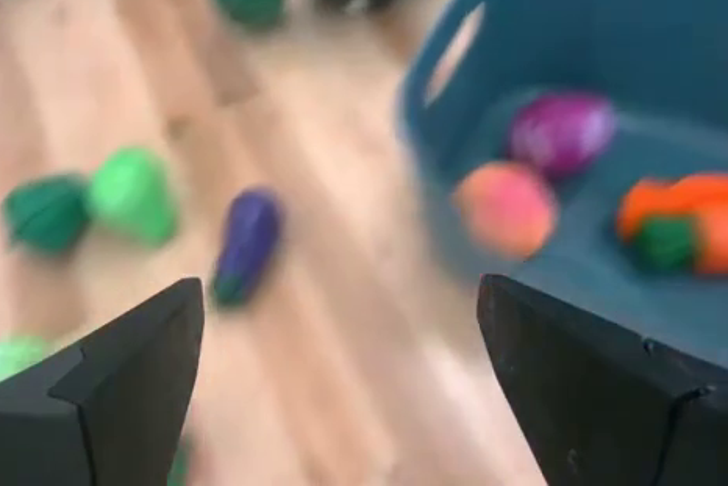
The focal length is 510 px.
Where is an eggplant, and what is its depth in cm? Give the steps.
Location: (252, 235)
Edge pixels: (235, 305), (262, 188)
Size in the image = sqrt((262 - 235)^2 + (305 - 188)^2) = 120 px
Real size: about 7.1 cm
Distance from the camera = focal length * real size / size in the image = 510 * 7.1 / 120 = 30.2 cm
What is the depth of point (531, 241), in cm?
25.8
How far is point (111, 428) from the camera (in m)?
0.065
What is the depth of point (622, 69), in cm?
30.0
